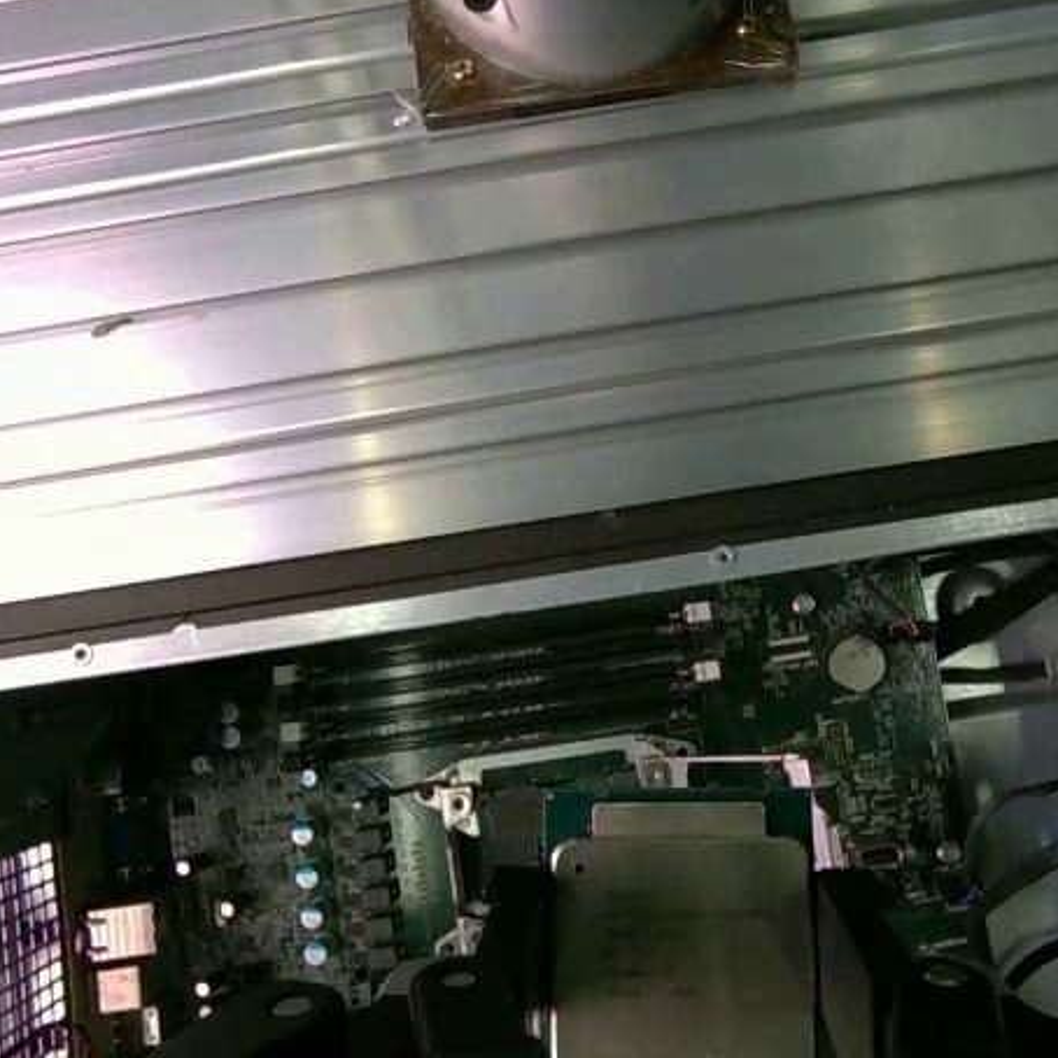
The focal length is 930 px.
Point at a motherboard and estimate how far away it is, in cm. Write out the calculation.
Position in the image: (320, 807)
Opposite edges: (104, 833), (951, 754)
Size in the image = √((951 − 104)² + (833 − 754)²) = 851 px
Real size ≈ 30.4 cm
Distance from the camera = focal length × real size / size in the image = 930 × 30.4 / 851 = 33.2 cm
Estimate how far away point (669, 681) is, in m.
0.333
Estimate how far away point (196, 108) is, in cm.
39.9
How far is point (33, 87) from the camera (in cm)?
40.4
